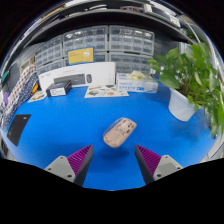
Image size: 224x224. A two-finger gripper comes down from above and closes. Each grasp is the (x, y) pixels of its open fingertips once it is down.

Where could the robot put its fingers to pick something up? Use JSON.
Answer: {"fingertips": [[112, 126], [130, 138]]}

